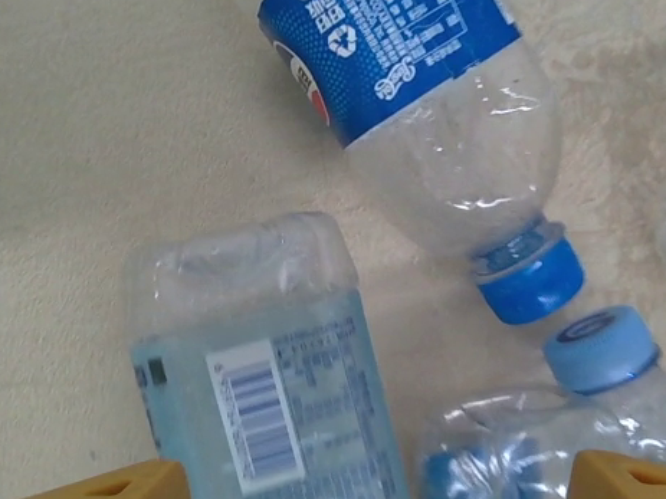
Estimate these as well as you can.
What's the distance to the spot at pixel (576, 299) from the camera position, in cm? About 19 cm.
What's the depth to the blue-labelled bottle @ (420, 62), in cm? 14 cm.
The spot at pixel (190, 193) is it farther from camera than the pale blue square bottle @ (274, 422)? Yes.
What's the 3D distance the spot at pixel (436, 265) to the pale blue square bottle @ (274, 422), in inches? I get 3 in.
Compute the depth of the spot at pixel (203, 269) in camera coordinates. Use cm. 13 cm from the camera.
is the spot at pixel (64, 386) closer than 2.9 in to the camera No.
